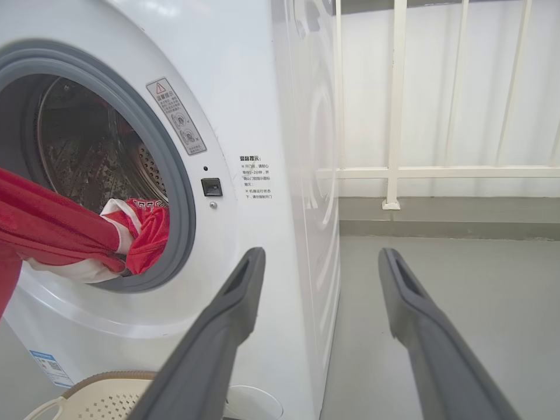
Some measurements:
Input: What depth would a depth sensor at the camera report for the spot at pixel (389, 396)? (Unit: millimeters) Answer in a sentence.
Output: The distance from the camera to the spot at pixel (389, 396) comes out to 518 mm.
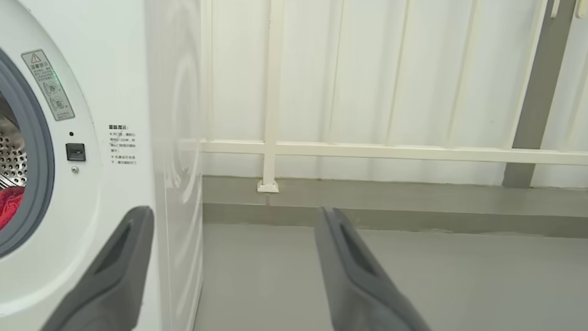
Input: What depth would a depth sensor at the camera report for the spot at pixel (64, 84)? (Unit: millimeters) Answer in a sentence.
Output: The distance from the camera to the spot at pixel (64, 84) comes out to 421 mm.
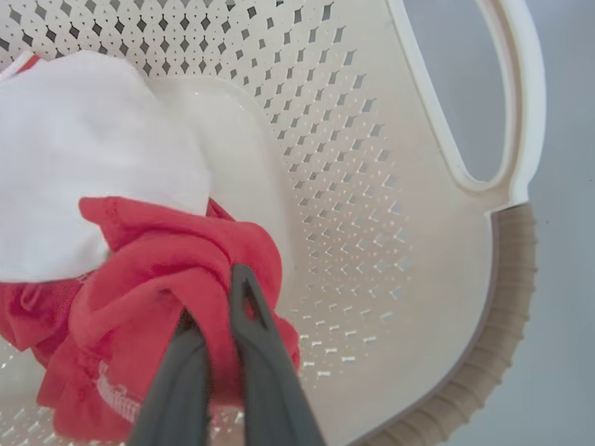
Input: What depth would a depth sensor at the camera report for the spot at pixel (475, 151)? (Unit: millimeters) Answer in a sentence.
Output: The distance from the camera to the spot at pixel (475, 151) comes out to 360 mm.
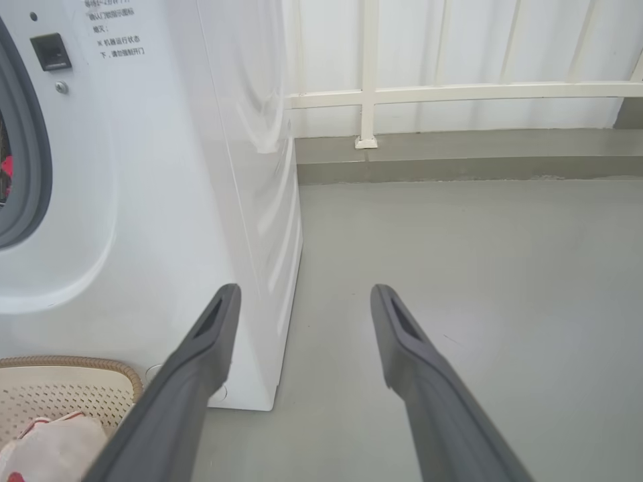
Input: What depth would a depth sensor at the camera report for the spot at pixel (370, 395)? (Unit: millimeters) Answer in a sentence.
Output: The distance from the camera to the spot at pixel (370, 395) comes out to 488 mm.
